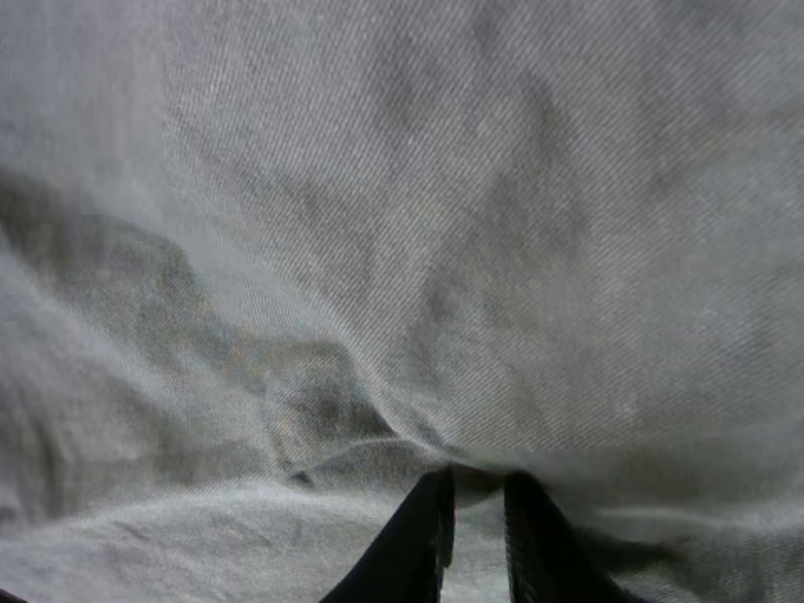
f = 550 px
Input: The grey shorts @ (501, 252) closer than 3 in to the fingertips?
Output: yep
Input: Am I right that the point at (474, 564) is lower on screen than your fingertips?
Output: yep
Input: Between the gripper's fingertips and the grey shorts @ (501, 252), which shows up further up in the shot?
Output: the grey shorts @ (501, 252)
